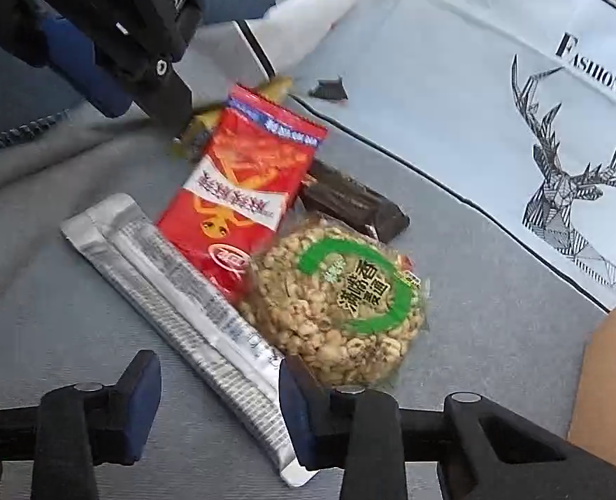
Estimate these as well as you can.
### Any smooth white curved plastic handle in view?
No.

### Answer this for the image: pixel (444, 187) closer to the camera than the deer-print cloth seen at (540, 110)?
Yes.

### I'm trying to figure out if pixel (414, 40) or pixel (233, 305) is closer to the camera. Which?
Pixel (233, 305).

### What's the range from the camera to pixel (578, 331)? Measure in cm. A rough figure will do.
32 cm.

